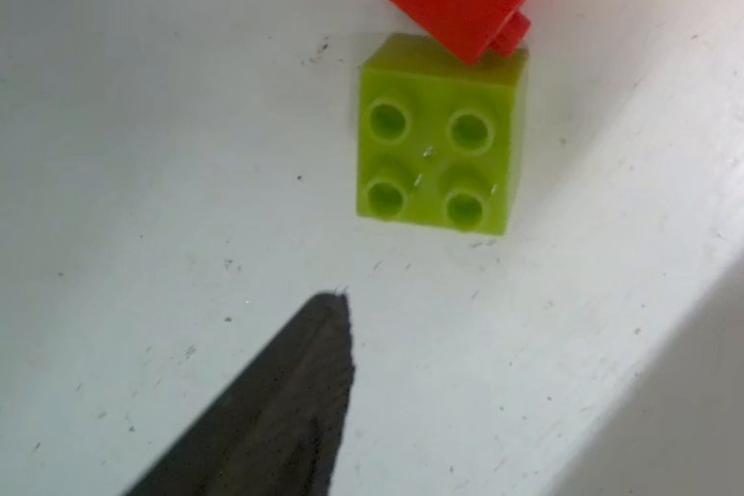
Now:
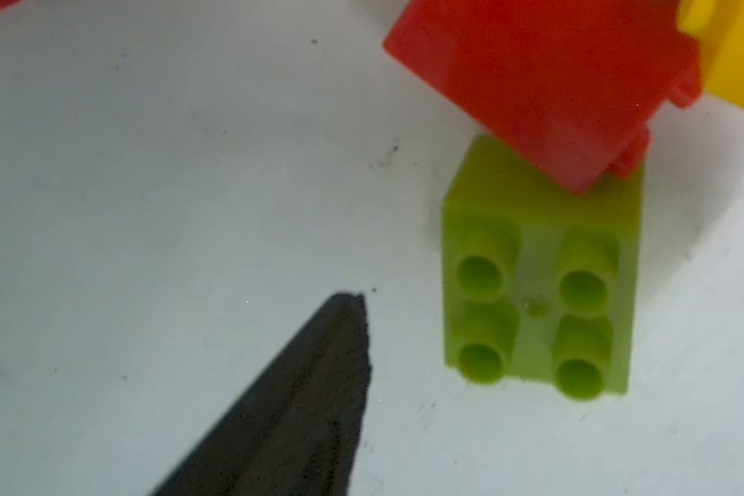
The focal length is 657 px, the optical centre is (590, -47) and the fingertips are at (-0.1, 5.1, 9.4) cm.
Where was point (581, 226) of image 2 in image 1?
[471, 86]
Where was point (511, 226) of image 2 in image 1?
[414, 84]
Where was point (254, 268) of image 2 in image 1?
[194, 158]
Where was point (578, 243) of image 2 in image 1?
[467, 95]
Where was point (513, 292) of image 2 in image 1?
[415, 139]
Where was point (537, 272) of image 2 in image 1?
[434, 120]
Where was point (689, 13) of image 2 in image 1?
out of view
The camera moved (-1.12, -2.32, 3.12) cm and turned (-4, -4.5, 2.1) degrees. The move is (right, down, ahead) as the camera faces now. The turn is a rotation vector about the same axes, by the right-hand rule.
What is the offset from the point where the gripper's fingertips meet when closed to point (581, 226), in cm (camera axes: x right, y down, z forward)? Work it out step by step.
Match in image 1: (471, 86)
Lens distortion: small
Without the rotation = (471, 86) rotated by (4, 4.5, -2.1) degrees = (529, 41)
Shift in y = 41 - 226 = -185 px
Pixels from centre = 41 - (-47) = 88 px
Depth = (focal length * move down - pixels from centre * move ahead) / shift = (657 * (-2.32) - 88 * 3.12) / (-185) = (-1524.24 - 274.56) / (-185) = -1798.8 / (-185) = 9.7 cm
Right of the camera ~ -0.1 cm
Down from the camera ~ 3.8 cm
Offset = (right, down, depth) - fingertips = (-0.1, 3.8, 9.7) - (-0.1, 5.1, 9.4) = (0.0, -1.3, 0.3) cm
Between the fingers? maybe
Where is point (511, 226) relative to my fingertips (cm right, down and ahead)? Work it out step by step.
Match in image 1: (414, 84)
Lens distortion: small
Without the rotation = (414, 84) rotated by (4, 4.5, -2.1) degrees = (474, 40)
Shift in y = 40 - 226 = -186 px
Pixels from centre = 40 - (-47) = 87 px
Depth = (focal length * move down - pixels from centre * move ahead) / shift = (657 * (-2.32) - 87 * 3.12) / (-186) = (-1524.24 - 271.44) / (-186) = -1795.68 / (-186) = 9.7 cm
Right of the camera ~ -1.2 cm
Down from the camera ~ 3.7 cm
Offset = (right, down, depth) - fingertips = (-1.2, 3.7, 9.7) - (-0.1, 5.1, 9.4) = (-1.1, -1.4, 0.3) cm
Between the fingers? maybe
